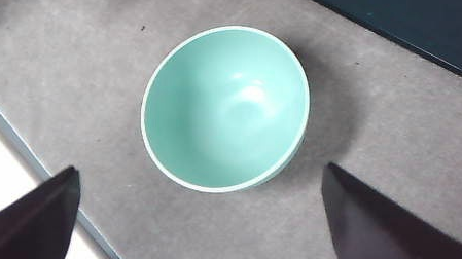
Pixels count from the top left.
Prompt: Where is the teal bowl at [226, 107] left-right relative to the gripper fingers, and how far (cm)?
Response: 2.1 cm to the right.

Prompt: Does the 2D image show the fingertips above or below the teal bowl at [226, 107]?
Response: Below.

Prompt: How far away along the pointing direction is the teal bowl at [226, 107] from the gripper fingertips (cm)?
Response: Roughly 23.0 cm.

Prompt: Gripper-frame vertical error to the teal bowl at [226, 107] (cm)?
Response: 9.1 cm down.

